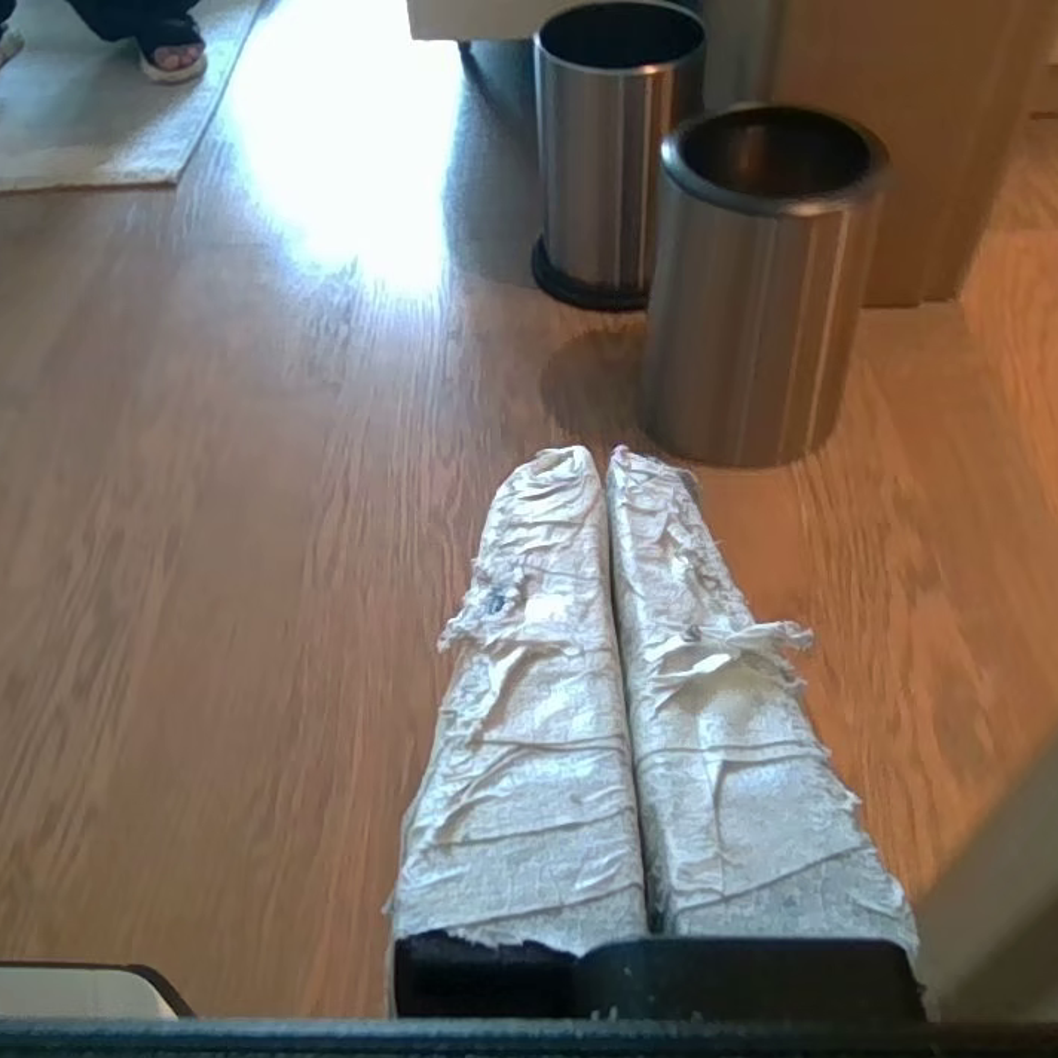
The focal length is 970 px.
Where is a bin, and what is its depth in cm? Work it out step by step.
Pixel: (773, 168)
Opposite edges: (749, 465), (779, 105)
Size in pixels = sqrt((779 - 749)^2 + (465 - 105)^2) = 361 px
Physical size ≈ 35.9 cm
Distance from the camera = focal length * physical size / size in pixels = 970 * 35.9 / 361 = 96.5 cm
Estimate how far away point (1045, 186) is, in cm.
137.7
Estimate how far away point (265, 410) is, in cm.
114.0
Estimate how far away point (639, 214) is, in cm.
114.8
